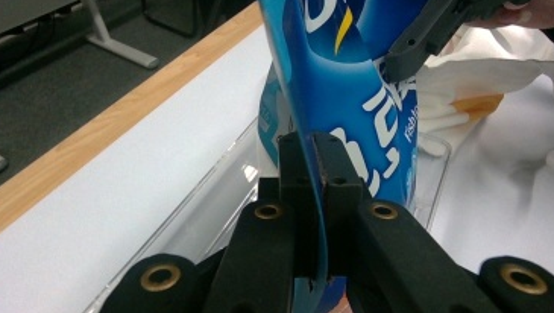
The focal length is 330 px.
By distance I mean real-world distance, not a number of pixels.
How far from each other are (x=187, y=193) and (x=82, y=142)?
177 millimetres

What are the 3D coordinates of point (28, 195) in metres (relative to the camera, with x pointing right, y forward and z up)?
(-0.268, 0.352, -0.042)

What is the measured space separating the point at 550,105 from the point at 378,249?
478 millimetres

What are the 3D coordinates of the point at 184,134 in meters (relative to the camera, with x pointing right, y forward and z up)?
(-0.107, 0.382, 0.026)

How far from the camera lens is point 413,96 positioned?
17.0 centimetres

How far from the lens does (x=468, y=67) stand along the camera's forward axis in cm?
29.2

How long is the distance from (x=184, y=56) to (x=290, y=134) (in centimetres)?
47.0

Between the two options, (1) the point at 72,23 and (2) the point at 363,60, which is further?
(1) the point at 72,23

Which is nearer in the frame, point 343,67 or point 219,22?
point 343,67

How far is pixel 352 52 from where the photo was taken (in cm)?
11.2

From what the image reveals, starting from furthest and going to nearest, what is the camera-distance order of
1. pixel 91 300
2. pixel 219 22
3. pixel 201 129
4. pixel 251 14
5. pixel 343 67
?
pixel 219 22 > pixel 251 14 > pixel 201 129 > pixel 91 300 > pixel 343 67

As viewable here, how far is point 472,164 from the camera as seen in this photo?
34.7cm

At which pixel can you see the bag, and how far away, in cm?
(349, 58), 11.1 cm

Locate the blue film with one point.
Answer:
(314, 155)

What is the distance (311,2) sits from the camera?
0.099 m

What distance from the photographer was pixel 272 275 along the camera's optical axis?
57mm

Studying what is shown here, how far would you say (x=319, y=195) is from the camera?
0.079m

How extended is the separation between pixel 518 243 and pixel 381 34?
0.833ft

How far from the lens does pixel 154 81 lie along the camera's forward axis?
1.592ft
